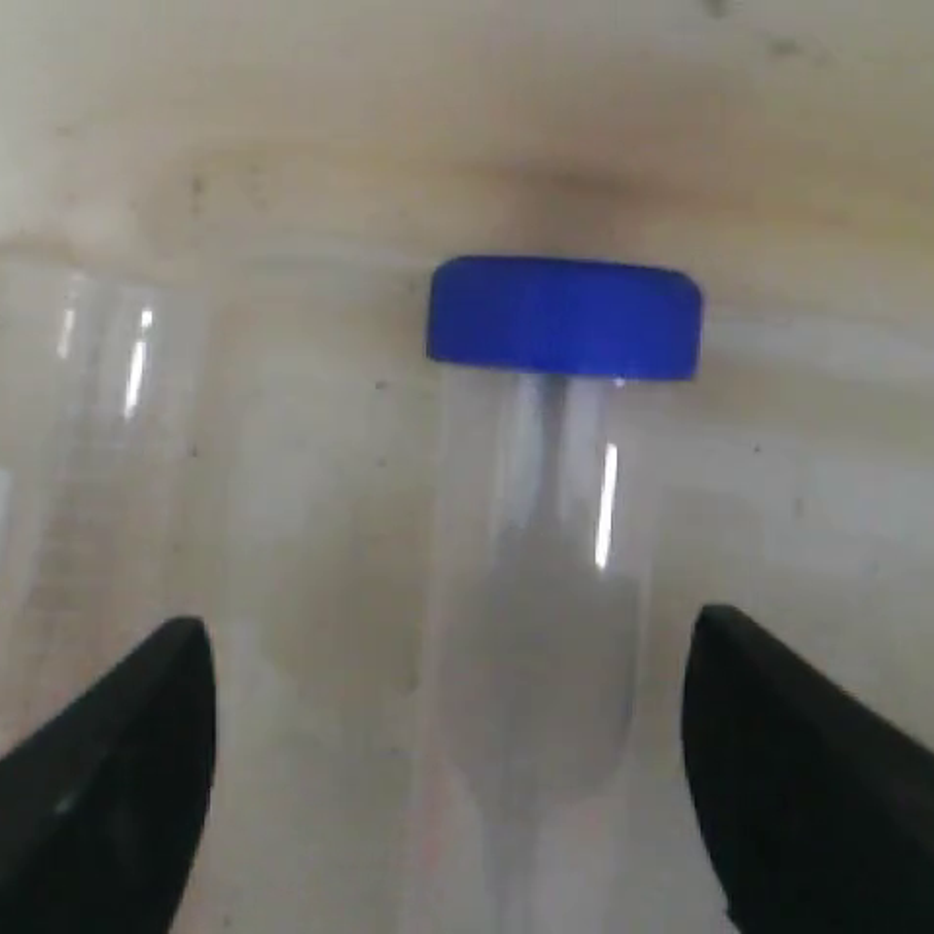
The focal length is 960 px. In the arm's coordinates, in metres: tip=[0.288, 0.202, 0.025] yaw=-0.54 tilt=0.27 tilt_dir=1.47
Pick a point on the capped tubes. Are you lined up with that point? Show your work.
Capped tubes: at (541, 586)
Spot straight below the gripper: (462, 621)
Gap right in the picture: about 0.012 m
Gap up in the picture: about 0.006 m
Picture right, in the arm's axes = (cos(yaw), sin(yaw)) = (cos(-0.54), sin(-0.54)) = (0.858, -0.514)
Picture up, in the arm's axes = (-sin(yaw), cos(yaw)) = (0.514, 0.858)
Move = gap right * picture right + gap up * picture up = 0.012 * (0.858, -0.514) + 0.006 * (0.514, 0.858) = (0.013, -0.001) m
Target = tip + move = (0.288, 0.202) + (0.013, -0.001) = (0.301, 0.201) m
Distance to move = sqrt(0.013^2 + (-0.001)^2) = 0.013 m
Lined up (within 0.02 m)? 0.013 < 0.02, so yes
